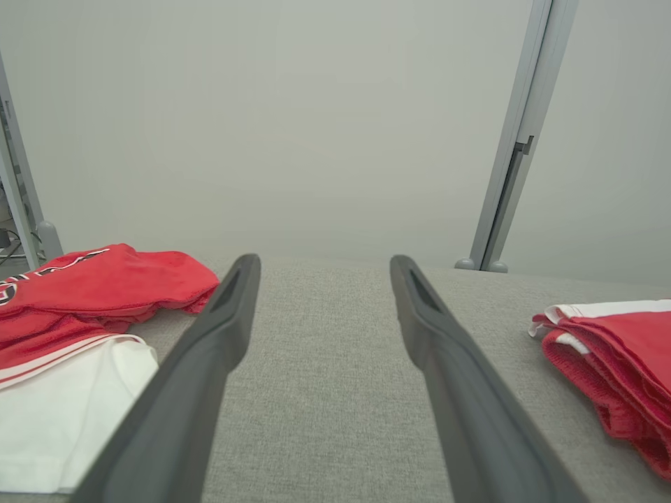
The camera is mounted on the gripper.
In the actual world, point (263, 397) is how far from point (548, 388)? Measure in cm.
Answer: It comes to 20.9 centimeters.
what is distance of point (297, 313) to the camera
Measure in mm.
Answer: 325 millimeters from the camera.
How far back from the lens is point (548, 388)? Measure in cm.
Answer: Depth: 25.3 centimeters.
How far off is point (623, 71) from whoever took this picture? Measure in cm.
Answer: I'd say 54.6 centimeters.
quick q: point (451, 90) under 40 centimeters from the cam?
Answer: no
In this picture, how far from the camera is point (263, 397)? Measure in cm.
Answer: Point (263, 397) sits about 23.8 centimeters away.
